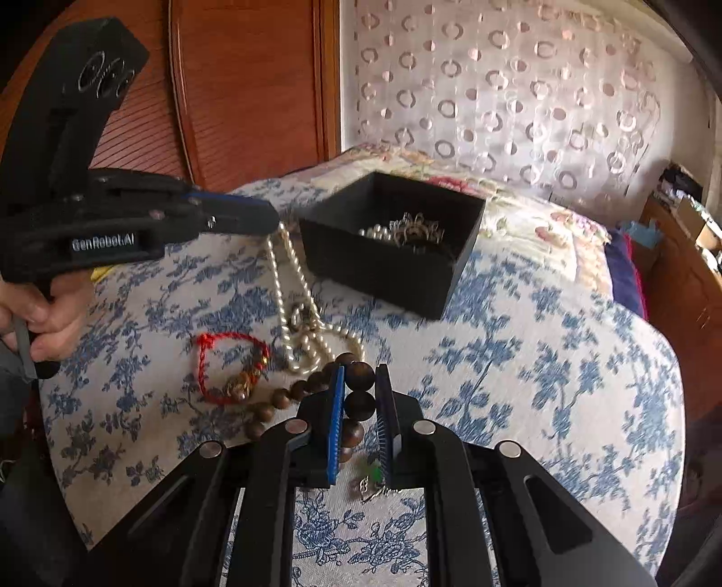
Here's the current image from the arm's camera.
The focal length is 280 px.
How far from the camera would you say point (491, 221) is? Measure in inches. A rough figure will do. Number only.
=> 35
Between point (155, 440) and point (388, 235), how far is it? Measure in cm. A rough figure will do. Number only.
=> 26
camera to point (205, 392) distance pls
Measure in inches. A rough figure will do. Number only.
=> 6
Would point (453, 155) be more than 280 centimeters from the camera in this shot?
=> no
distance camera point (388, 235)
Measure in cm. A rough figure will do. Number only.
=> 26
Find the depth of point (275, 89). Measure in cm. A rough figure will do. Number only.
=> 85
